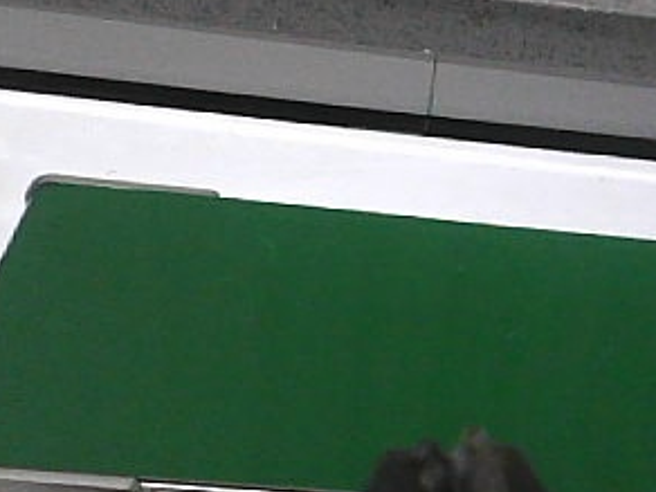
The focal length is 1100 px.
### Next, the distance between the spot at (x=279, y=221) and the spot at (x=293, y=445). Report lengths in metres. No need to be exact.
0.12 m.

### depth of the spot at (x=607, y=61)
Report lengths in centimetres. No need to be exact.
60 cm.

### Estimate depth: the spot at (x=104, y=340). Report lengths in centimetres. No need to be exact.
42 cm.

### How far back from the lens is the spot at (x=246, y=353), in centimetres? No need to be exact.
41 cm.

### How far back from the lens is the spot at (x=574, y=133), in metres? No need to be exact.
0.64 m.

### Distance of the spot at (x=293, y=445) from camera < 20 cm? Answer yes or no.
No.

